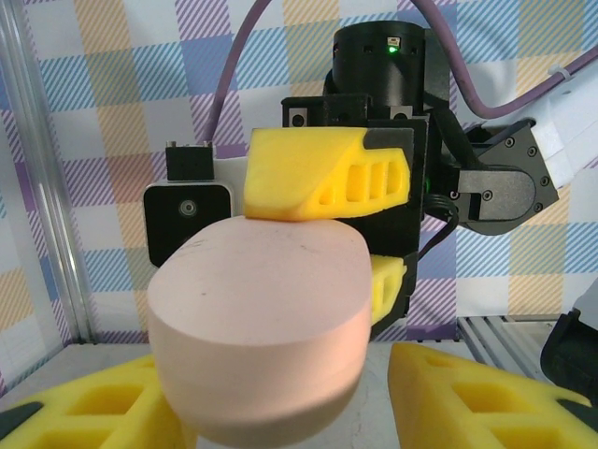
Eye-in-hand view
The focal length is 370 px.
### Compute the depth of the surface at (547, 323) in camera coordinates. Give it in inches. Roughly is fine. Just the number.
24

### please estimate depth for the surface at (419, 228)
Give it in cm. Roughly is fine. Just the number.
15

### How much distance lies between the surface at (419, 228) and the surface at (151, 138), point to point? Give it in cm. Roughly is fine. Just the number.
61

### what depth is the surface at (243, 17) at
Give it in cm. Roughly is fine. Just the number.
59

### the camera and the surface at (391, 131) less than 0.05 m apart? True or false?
False.

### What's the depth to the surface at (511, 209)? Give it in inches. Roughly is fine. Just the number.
9

